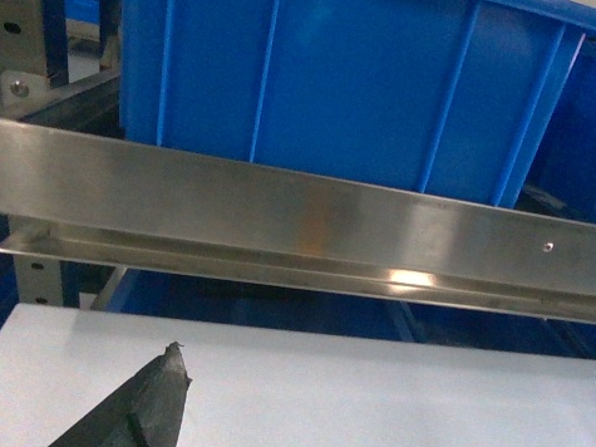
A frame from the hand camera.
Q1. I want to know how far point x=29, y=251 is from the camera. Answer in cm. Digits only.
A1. 39.8

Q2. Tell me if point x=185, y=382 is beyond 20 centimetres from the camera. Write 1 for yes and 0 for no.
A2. 0

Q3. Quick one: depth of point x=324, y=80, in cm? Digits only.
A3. 36.0

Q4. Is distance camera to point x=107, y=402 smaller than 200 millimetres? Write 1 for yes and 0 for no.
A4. 1

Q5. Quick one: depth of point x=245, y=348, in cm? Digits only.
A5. 46.4

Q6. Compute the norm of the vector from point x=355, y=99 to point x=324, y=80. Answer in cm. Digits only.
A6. 2.6

